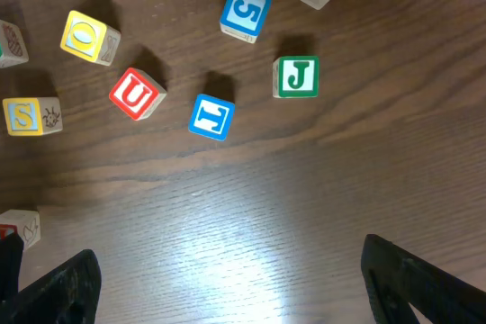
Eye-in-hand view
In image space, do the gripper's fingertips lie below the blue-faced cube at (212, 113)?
yes
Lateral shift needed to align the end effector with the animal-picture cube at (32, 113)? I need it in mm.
left 152 millimetres
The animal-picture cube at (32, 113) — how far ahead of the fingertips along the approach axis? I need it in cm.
15.4 centimetres
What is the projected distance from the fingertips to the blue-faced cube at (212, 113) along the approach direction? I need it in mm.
150 millimetres
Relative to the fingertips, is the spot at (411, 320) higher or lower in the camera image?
lower
